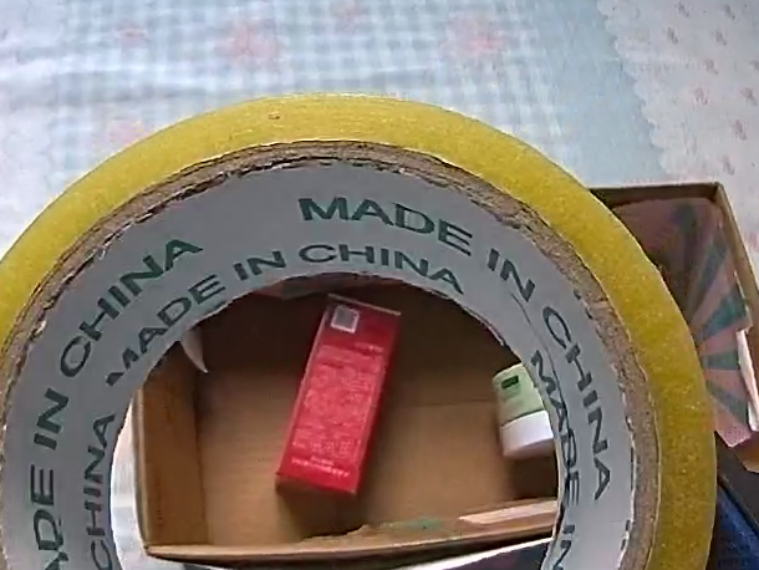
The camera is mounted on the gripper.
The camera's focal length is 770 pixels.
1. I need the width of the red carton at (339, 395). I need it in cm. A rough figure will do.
4 centimeters.
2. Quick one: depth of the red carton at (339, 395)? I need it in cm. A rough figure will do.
38 centimeters.
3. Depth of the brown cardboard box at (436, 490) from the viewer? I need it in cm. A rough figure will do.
39 centimeters.
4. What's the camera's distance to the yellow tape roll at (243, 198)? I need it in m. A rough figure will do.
0.09 meters.
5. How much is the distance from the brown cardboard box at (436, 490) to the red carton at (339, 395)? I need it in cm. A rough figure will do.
8 centimeters.
